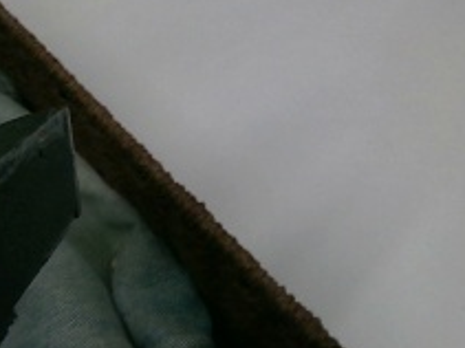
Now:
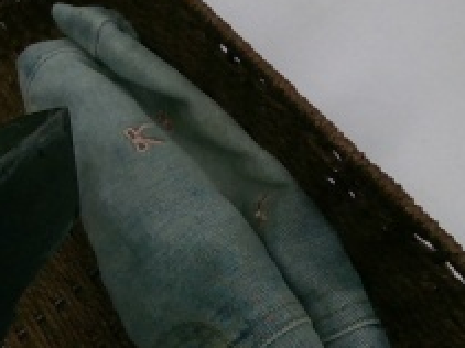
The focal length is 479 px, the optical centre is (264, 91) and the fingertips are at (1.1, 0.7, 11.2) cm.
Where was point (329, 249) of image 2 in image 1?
[176, 293]
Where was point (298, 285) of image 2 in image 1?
[135, 330]
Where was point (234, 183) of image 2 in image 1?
[92, 230]
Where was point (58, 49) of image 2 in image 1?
out of view
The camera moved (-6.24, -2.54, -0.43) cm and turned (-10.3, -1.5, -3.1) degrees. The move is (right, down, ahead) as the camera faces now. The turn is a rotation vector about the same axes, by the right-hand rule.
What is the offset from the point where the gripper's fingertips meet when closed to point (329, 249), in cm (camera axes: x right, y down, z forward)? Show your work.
Same point in image 1: (176, 293)
Lens distortion: small
Corrected for the turn = (176, 293) rotated by (10.3, 1.5, 3.1) degrees = (186, 193)
Shift in x = 186 - 329 = -143 px
Pixels from centre = 186 - 264 = -78 px
Depth = (focal length × move right - pixels from centre × move ahead) / shift = (479 × (-6.24) - (-78) × (-0.43)) / (-143) = (-2988.96 - 33.54) / (-143) = -3022.5 / (-143) = 21.1 cm
Right of the camera = (x - centre x) × depth / focal length = (329 - 264) × 21.1 / 479 = 2.9 cm
Down from the camera = (y - centre y) × depth / focal length = (249 - 91) × 21.1 / 479 = 7.0 cm
From the fingertips = (right, down, depth) - fingertips = (2.9, 7.0, 21.1) - (1.1, 0.7, 11.2) = (1.8, 6.3, 9.9) cm
Between the fingers? no
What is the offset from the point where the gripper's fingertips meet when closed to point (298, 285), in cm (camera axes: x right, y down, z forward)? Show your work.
Same point in image 1: (135, 330)
Lens distortion: small
Corrected for the turn = (135, 330) rotated by (10.3, 1.5, 3.1) degrees = (147, 223)
Shift in x = 147 - 298 = -151 px
Pixels from centre = 147 - 264 = -117 px
Depth = (focal length × move right - pixels from centre × move ahead) / shift = (479 × (-6.24) - (-117) × (-0.43)) / (-151) = (-2988.96 - 50.31) / (-151) = -3039.27 / (-151) = 20.1 cm
Right of the camera = (x - centre x) × depth / focal length = (298 - 264) × 20.1 / 479 = 1.4 cm
Down from the camera = (y - centre y) × depth / focal length = (285 - 91) × 20.1 / 479 = 8.1 cm
From the fingertips = (right, down, depth) - fingertips = (1.4, 8.1, 20.1) - (1.1, 0.7, 11.2) = (0.3, 7.4, 8.9) cm
Between the fingers? no
